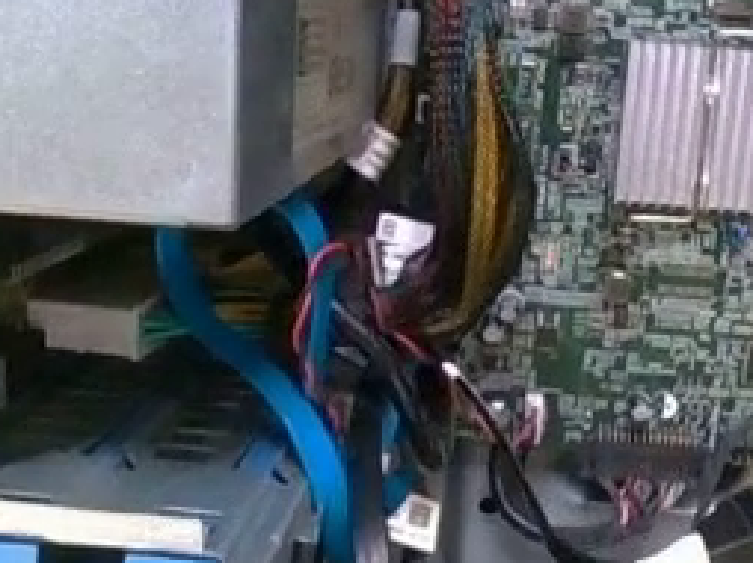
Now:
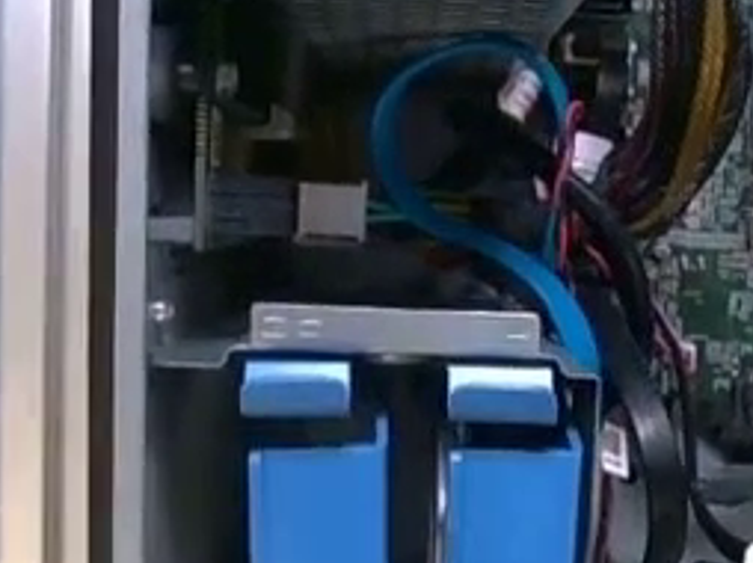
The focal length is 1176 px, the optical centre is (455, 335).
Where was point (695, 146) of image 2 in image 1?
[477, 273]
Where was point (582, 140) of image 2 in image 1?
[404, 226]
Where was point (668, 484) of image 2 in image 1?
out of view
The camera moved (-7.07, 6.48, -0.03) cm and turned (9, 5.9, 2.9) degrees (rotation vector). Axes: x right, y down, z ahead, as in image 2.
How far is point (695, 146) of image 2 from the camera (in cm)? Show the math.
Match in image 1: (477, 273)
Lens distortion: small
Corrected for the turn = (477, 273) rotated by (-9, -5.9, -2.9) degrees = (357, 460)
Parallax in x = 357 − 695 = -338 px
Pixels from centre = 357 − 455 = -98 px
Depth = (focal length × move right − pixels from centre × move ahead) ÷ parallax = (1176 × (-7.07) − (-98) × (-0.03)) ÷ (-338) = (-8314.32 − 2.94) ÷ (-338) = -8317.26 ÷ (-338) = 24.6 cm
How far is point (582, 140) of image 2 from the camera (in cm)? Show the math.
Match in image 1: (404, 226)
Lens distortion: small
Corrected for the turn = (404, 226) rotated by (-9, -5.9, -2.9) degrees = (281, 417)
Parallax in x = 281 − 582 = -301 px
Pixels from centre = 281 − 455 = -174 px
Depth = (focal length × move right − pixels from centre × move ahead) ÷ parallax = (1176 × (-7.07) − (-174) × (-0.03)) ÷ (-301) = (-8314.32 − 5.22) ÷ (-301) = -8319.54 ÷ (-301) = 27.6 cm
